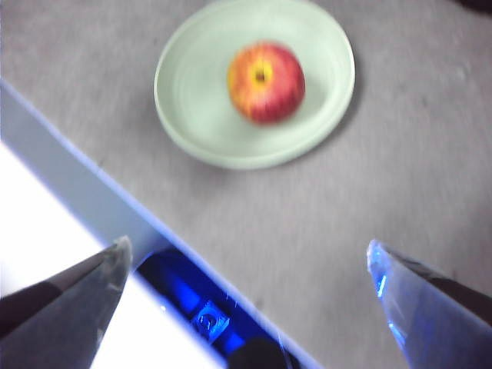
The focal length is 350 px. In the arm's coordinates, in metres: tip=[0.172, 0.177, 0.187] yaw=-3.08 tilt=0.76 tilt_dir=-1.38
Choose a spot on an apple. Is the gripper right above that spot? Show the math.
Apple: pixel (265, 76)
Spot straight below the gripper: (274, 289)
Error right in the picture ≈ -0.002 m
Error up in the picture ≈ 0.166 m
Picture right, in the arm's axes = (cos(yaw), sin(yaw)) = (cos(-3.08), sin(-3.08)) = (-0.998, -0.062)
Picture up, in the arm's axes = (-sin(yaw), cos(yaw)) = (0.062, -0.998)
Move = error right * picture right + error up * picture up = -0.002 * (-0.998, -0.062) + 0.166 * (0.062, -0.998) = (0.012, -0.166) m
Goal = tip + move = (0.172, 0.177) + (0.012, -0.166) = (0.184, 0.011) m
Distance to move = sqrt(0.012^2 + (-0.166)^2) = 0.166 m
Lined up (within 0.02 m)? 0.166 >= 0.02, so no
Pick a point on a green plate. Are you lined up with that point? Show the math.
Green plate: pixel (201, 119)
Spot straight below the gripper: (274, 289)
Error right in the picture ≈ -0.074 m
Error up in the picture ≈ 0.170 m
Picture right, in the arm's axes = (cos(yaw), sin(yaw)) = (cos(-3.08), sin(-3.08)) = (-0.998, -0.062)
Picture up, in the arm's axes = (-sin(yaw), cos(yaw)) = (0.062, -0.998)
Move = error right * picture right + error up * picture up = -0.074 * (-0.998, -0.062) + 0.170 * (0.062, -0.998) = (0.084, -0.165) m
Goal = tip + move = (0.172, 0.177) + (0.084, -0.165) = (0.256, 0.012) m
Distance to move = sqrt(0.084^2 + (-0.165)^2) = 0.185 m
Lined up (within 0.02 m)? 0.185 >= 0.02, so no
